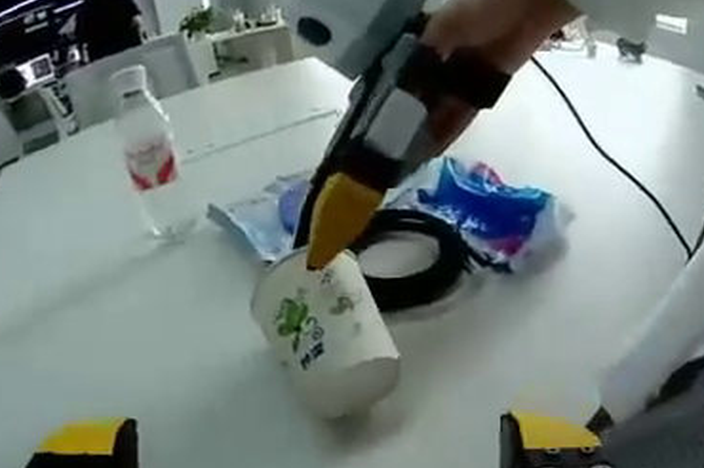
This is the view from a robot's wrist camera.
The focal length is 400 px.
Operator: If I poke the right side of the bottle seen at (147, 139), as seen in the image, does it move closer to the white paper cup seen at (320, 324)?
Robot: no
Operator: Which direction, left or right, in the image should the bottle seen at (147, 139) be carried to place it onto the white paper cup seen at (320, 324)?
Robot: right
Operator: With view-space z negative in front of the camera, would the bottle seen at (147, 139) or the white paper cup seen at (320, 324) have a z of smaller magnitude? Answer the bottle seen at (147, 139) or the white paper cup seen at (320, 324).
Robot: the white paper cup
